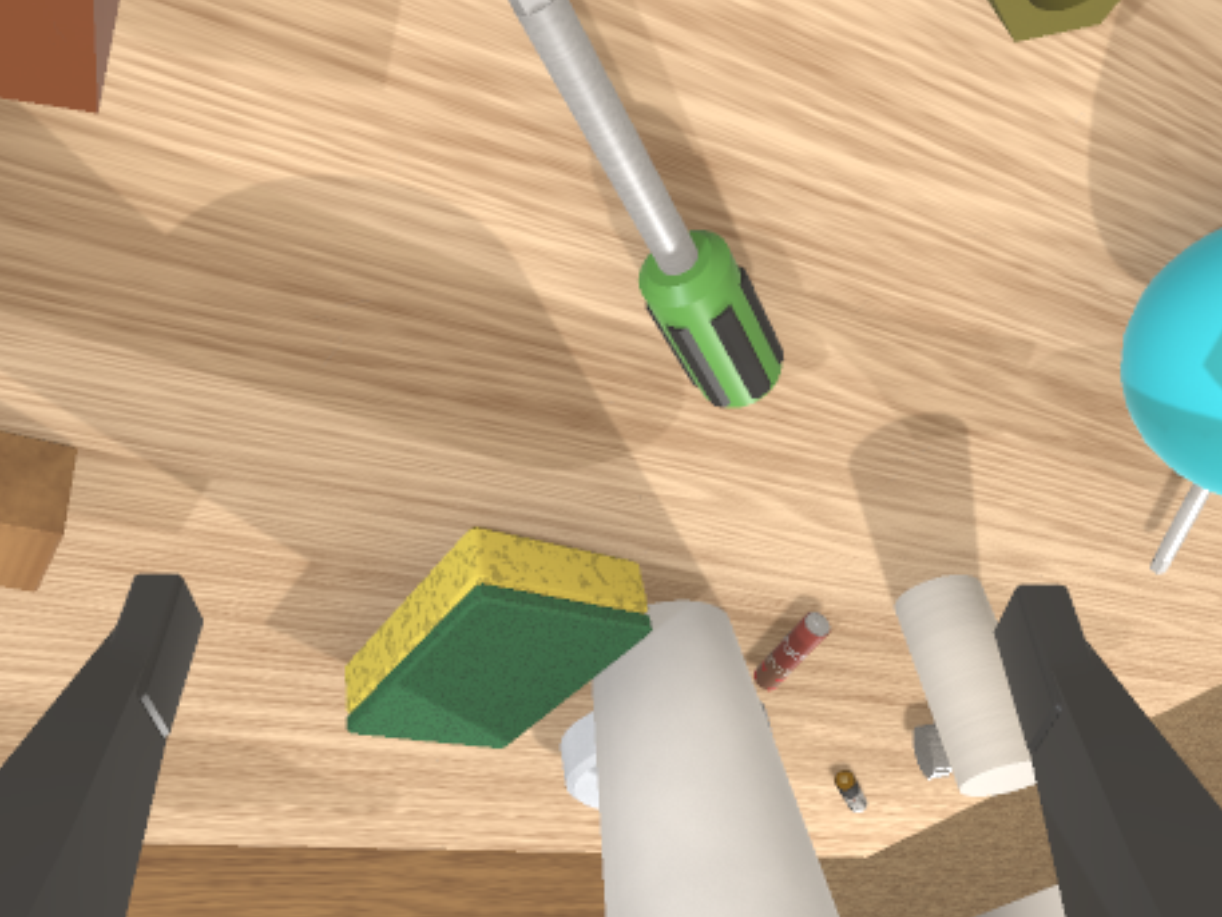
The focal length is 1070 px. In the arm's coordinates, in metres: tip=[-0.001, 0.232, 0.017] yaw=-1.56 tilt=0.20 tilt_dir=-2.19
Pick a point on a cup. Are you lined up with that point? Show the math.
Cup: at (701, 803)
Where the gripper would land: (496, 33)
Gap right in the picture ≈ 0.040 m
Gap up in the picture ≈ -0.210 m
Picture right, in the arm's axes = (cos(yaw), sin(yaw)) = (cos(-1.56), sin(-1.56)) = (0.011, -1.000)
Picture up, in the arm's axes = (-sin(yaw), cos(yaw)) = (1.000, 0.011)
Move = gap right · picture right + gap up · picture up = 0.040 · (0.011, -1.000) + (-0.210) · (1.000, 0.011) = (-0.210, -0.042) m
Goal = tip + move = (-0.001, 0.232) + (-0.210, -0.042) = (-0.211, 0.190) m
Length of the move = √((-0.210)² + (-0.042)²) = 0.214 m
Lined up (within 0.02 m)? 0.214 ≥ 0.02, so no
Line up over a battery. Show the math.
Battery: at (792, 650)
Where the gripper would land: (496, 33)
Gap right in the picture ≈ 0.091 m
Gap up in the picture ≈ -0.251 m
Picture right, in the arm's axes = (cos(yaw), sin(yaw)) = (cos(-1.56), sin(-1.56)) = (0.011, -1.000)
Picture up, in the arm's axes = (-sin(yaw), cos(yaw)) = (1.000, 0.011)
Move = gap right · picture right + gap up · picture up = 0.091 · (0.011, -1.000) + (-0.251) · (1.000, 0.011) = (-0.250, -0.094) m
Goal = tip + move = (-0.001, 0.232) + (-0.250, -0.094) = (-0.251, 0.138) m
Length of the move = √((-0.250)² + (-0.094)²) = 0.267 m
Already lined up (within 0.02 m)? 0.267 ≥ 0.02, so no
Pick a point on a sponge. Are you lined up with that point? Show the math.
Sponge: at (496, 640)
Where the gripper would land: (496, 33)
Gap right in the picture ≈ -0.015 m
Gap up in the picture ≈ -0.179 m
Picture right, in the arm's axes = (cos(yaw), sin(yaw)) = (cos(-1.56), sin(-1.56)) = (0.011, -1.000)
Picture up, in the arm's axes = (-sin(yaw), cos(yaw)) = (1.000, 0.011)
Move = gap right · picture right + gap up · picture up = -0.015 · (0.011, -1.000) + (-0.179) · (1.000, 0.011) = (-0.179, 0.013) m
Goal = tip + move = (-0.001, 0.232) + (-0.179, 0.013) = (-0.180, 0.245) m
Length of the move = √((-0.179)² + 0.013²) = 0.179 m
Lined up (within 0.02 m)? 0.179 ≥ 0.02, so no
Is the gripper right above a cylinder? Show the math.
Cylinder: at (966, 683)
Where the gripper would land: (496, 33)
Gap right in the picture ≈ 0.139 m
Gap up in the picture ≈ -0.227 m
Picture right, in the arm's axes = (cos(yaw), sin(yaw)) = (cos(-1.56), sin(-1.56)) = (0.011, -1.000)
Picture up, in the arm's axes = (-sin(yaw), cos(yaw)) = (1.000, 0.011)
Move = gap right · picture right + gap up · picture up = 0.139 · (0.011, -1.000) + (-0.227) · (1.000, 0.011) = (-0.225, -0.141) m
Goal = tip + move = (-0.001, 0.232) + (-0.225, -0.141) = (-0.226, 0.091) m
Length of the move = √((-0.225)² + (-0.141)²) = 0.266 m
Lined up (within 0.02 m)? 0.266 ≥ 0.02, so no
